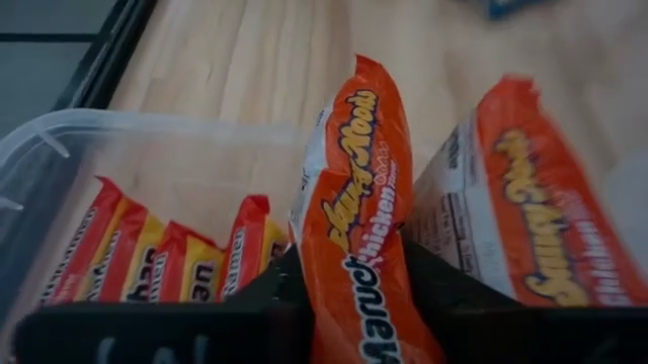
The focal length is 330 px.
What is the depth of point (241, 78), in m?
0.388
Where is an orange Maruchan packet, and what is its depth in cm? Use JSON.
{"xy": [349, 211], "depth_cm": 8.1}
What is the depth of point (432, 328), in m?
0.063
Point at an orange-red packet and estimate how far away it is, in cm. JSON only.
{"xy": [187, 262], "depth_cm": 17.2}
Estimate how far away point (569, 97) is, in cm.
35.9
